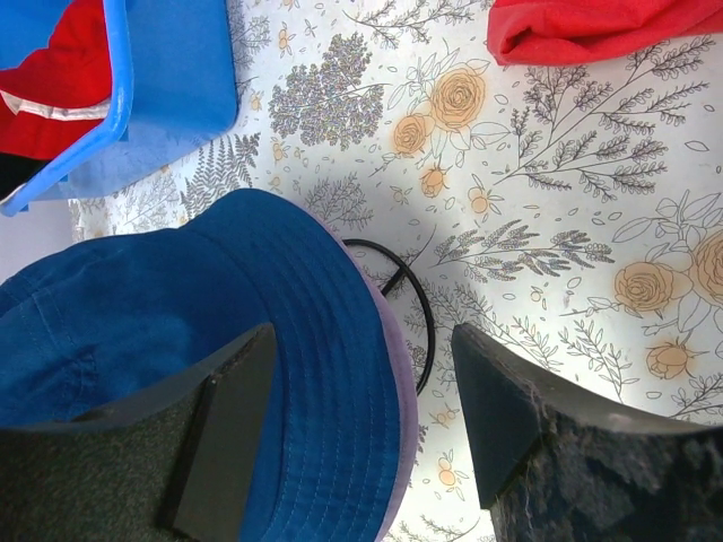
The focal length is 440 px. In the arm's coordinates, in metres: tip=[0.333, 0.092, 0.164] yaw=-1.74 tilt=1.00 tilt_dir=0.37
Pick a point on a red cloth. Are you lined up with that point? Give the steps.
Red cloth: pixel (548, 33)
Going straight down, the gripper lands at: (526, 293)
Gap right in the picture ≈ 0.025 m
Gap up in the picture ≈ 0.129 m
Picture right, in the arm's axes = (cos(yaw), sin(yaw)) = (cos(-1.74), sin(-1.74)) = (-0.168, -0.986)
Picture up, in the arm's axes = (-sin(yaw), cos(yaw)) = (0.986, -0.168)
Move = gap right × picture right + gap up × picture up = 0.025 × (-0.168, -0.986) + 0.129 × (0.986, -0.168) = (0.123, -0.046) m
Target = tip + move = (0.333, 0.092) + (0.123, -0.046) = (0.456, 0.046) m
Distance to move = √(0.123² + (-0.046)²) = 0.131 m
Lined up (within 0.02 m)? 0.131 ≥ 0.02, so no
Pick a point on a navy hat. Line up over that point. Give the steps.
Navy hat: pixel (111, 315)
Going straight down, the gripper lands at: (526, 293)
Gap right in the picture ≈ -0.097 m
Gap up in the picture ≈ 0.001 m
Picture right, in the arm's axes = (cos(yaw), sin(yaw)) = (cos(-1.74), sin(-1.74)) = (-0.168, -0.986)
Picture up, in the arm's axes = (-sin(yaw), cos(yaw)) = (0.986, -0.168)
Move = gap right × picture right + gap up × picture up = -0.097 × (-0.168, -0.986) + 0.001 × (0.986, -0.168) = (0.017, 0.095) m
Target = tip + move = (0.333, 0.092) + (0.017, 0.095) = (0.350, 0.187) m
Distance to move = √(0.017² + 0.095²) = 0.097 m
Lined up before the move (within 0.02 m)? 0.097 ≥ 0.02, so no
